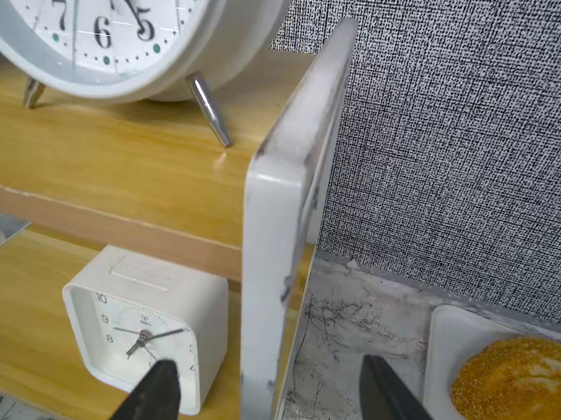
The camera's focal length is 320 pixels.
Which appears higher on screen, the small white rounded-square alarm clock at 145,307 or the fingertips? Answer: the small white rounded-square alarm clock at 145,307
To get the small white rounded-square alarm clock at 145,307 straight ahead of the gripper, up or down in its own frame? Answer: down
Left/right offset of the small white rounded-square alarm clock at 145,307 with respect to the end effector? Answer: left by 2.6 inches
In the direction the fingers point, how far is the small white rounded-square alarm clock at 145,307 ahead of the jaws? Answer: 2.4 inches
